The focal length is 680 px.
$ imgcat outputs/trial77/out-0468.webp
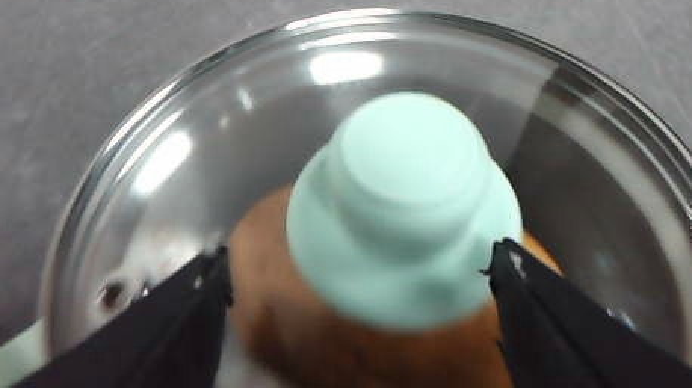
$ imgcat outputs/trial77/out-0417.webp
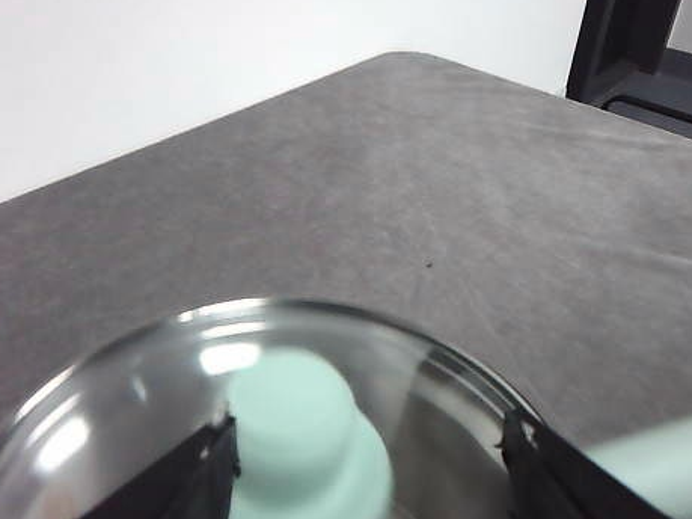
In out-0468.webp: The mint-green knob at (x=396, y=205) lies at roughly 5 in from the camera.
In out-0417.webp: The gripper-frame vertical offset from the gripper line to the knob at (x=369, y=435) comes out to 1 in down.
